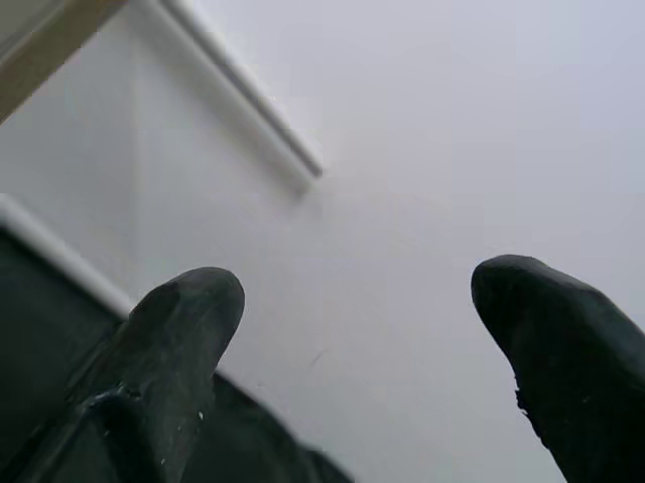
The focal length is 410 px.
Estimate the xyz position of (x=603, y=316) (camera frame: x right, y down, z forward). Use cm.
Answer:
(4.6, 1.3, 6.6)

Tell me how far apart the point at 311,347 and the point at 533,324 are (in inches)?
24.43

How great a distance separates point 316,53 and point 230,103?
13.1cm

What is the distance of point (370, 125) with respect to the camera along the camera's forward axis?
569mm

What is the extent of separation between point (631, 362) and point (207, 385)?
2.82 inches

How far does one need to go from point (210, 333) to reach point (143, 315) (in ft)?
0.045

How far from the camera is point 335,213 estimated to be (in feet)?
2.026

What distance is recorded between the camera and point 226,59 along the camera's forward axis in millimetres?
504

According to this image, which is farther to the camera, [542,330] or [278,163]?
[278,163]

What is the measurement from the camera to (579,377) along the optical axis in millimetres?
68

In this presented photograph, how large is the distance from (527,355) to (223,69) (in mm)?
517

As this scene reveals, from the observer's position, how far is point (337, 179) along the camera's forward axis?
23.57 inches

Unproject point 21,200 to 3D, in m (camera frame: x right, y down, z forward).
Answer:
(-0.418, -0.052, 0.561)

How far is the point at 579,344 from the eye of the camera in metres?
0.068

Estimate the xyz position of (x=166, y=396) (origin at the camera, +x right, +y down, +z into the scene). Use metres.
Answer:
(-0.024, 0.025, 0.062)

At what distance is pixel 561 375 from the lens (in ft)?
0.234

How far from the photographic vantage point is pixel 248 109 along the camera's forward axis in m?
0.533

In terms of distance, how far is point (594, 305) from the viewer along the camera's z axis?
69 millimetres

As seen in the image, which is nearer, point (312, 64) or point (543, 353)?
point (543, 353)
